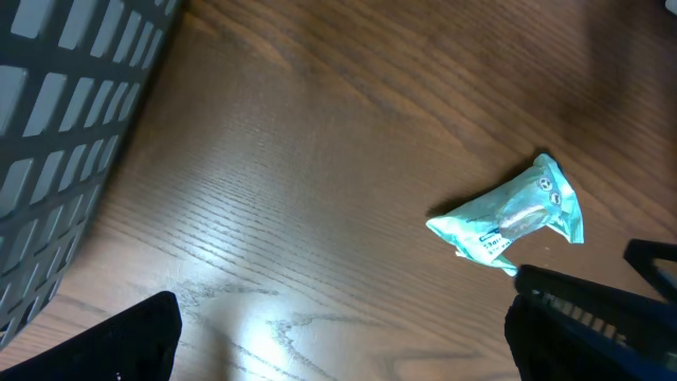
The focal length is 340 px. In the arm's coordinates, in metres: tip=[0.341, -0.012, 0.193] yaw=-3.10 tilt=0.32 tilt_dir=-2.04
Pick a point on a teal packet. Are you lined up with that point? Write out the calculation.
Teal packet: pixel (532, 202)
Where the gripper would land: (302, 188)
Offset right in the picture ≈ 0.187 m
Offset up in the picture ≈ -0.009 m
Picture right, in the arm's axes = (cos(yaw), sin(yaw)) = (cos(-3.10), sin(-3.10)) = (-0.999, -0.042)
Picture up, in the arm's axes = (-sin(yaw), cos(yaw)) = (0.042, -0.999)
Move = offset right × picture right + offset up × picture up = 0.187 × (-0.999, -0.042) + (-0.009) × (0.042, -0.999) = (-0.187, 0.001) m
Goal = tip + move = (0.341, -0.012) + (-0.187, 0.001) = (0.154, -0.011) m
Length of the move = √((-0.187)² + 0.001²) = 0.187 m
Lined up (within 0.02 m)? 0.187 ≥ 0.02, so no
